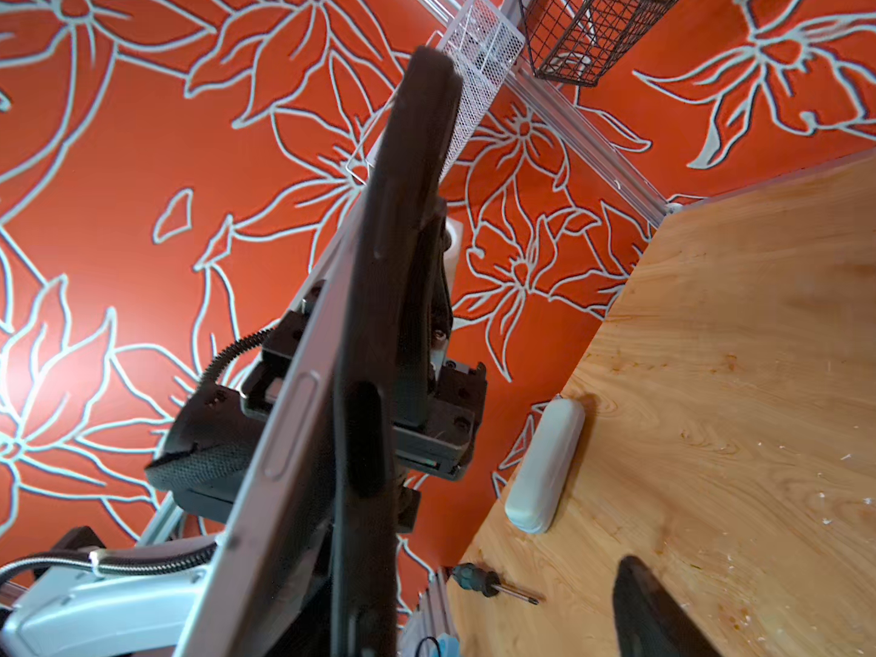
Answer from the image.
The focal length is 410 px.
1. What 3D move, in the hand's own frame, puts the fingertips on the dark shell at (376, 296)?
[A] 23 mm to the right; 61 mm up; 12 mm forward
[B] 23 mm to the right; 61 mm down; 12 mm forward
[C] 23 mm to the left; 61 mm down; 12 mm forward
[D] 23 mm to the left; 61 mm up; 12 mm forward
[D]
